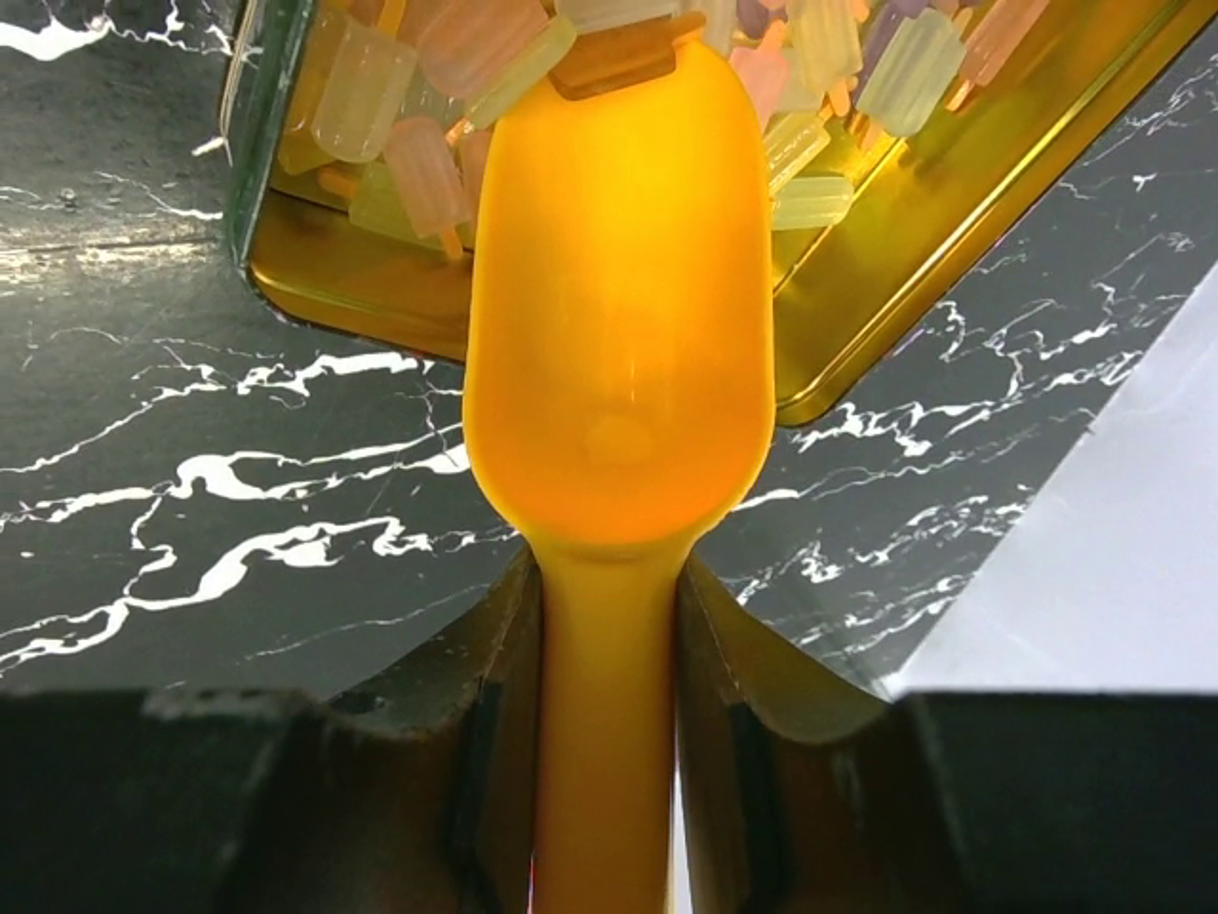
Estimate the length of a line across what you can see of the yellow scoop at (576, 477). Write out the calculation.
Actual span ≈ 4.3 cm
Endpoints: (476, 477), (754, 477)
Span in pixels = 754 − 476 = 278 px
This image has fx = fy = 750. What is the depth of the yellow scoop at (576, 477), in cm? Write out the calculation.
Distance from the camera = focal length × actual span / span in pixels = 750 × 4.3 / 278 = 11.6 cm
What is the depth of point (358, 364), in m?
0.216
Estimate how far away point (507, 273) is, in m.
0.115
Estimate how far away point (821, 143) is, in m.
0.207
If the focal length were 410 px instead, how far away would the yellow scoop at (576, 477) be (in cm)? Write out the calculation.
Distance from the camera = focal length × actual span / span in pixels = 410 × 4.3 / 278 = 6.3 cm
